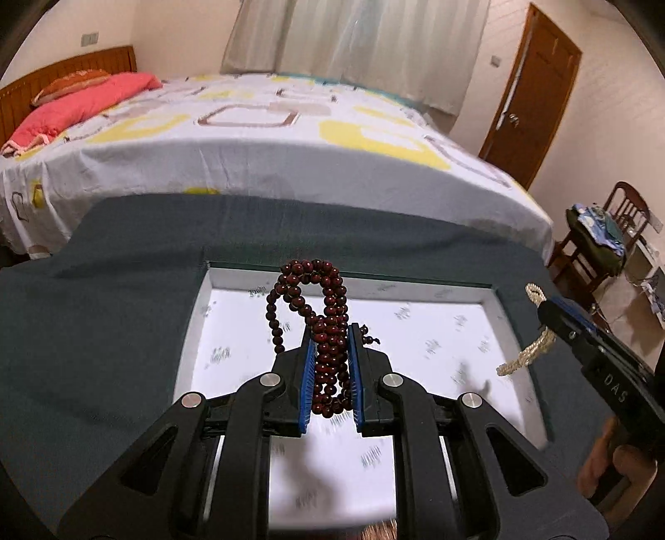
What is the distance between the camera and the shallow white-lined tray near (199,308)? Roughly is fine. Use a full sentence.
The shallow white-lined tray near (199,308) is at a depth of 20 cm.
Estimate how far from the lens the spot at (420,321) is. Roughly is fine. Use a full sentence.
In camera coordinates, the spot at (420,321) has a depth of 26 cm.
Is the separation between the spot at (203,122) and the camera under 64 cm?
Yes.
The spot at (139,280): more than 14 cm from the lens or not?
Yes.
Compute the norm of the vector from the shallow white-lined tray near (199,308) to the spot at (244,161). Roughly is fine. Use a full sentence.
The estimated distance from the spot at (244,161) to the shallow white-lined tray near (199,308) is 27 cm.
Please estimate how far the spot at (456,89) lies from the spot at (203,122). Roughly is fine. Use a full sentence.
Measured point to point, the spot at (456,89) and the spot at (203,122) are 175 cm apart.
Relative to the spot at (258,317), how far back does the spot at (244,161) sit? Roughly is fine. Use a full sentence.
Subtracting the depth of the spot at (258,317) from that of the spot at (244,161) gives 15 cm.
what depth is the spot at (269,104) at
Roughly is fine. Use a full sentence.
From where the picture was taken, the spot at (269,104) is about 62 cm away.
